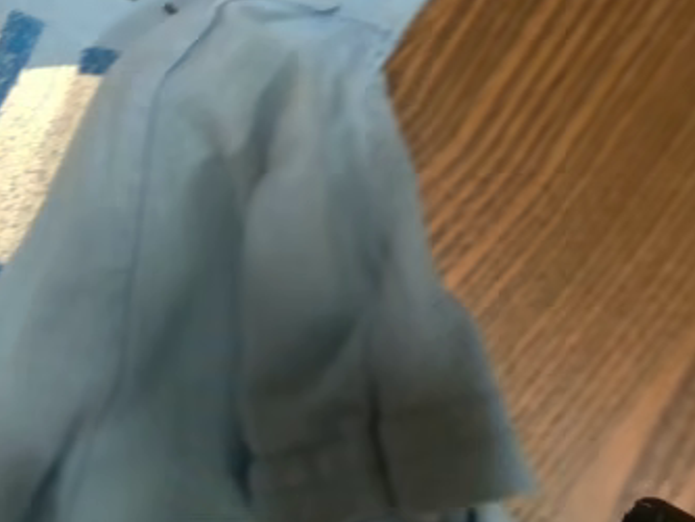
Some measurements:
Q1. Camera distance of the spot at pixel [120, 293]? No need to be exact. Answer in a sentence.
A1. The spot at pixel [120, 293] is at a depth of 13 centimetres.

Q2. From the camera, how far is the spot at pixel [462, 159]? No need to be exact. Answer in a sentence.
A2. The camera is separated from the spot at pixel [462, 159] by 15 centimetres.

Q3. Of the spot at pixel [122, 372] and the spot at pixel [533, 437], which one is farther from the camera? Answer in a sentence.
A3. In terms of distance to the camera, between the spot at pixel [533, 437] and the spot at pixel [122, 372] the larger belongs to the spot at pixel [533, 437].

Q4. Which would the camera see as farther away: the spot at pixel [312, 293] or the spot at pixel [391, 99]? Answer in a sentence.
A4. Of the spot at pixel [312, 293] and the spot at pixel [391, 99], the more distant from the viewpoint is the spot at pixel [391, 99].

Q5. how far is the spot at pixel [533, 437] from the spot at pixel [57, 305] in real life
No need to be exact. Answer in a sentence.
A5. The 3D distance between the spot at pixel [57, 305] and the spot at pixel [533, 437] comes to 11 centimetres.

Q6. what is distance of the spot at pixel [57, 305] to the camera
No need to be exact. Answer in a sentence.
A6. Along the camera's viewing axis, the spot at pixel [57, 305] is 13 centimetres out.

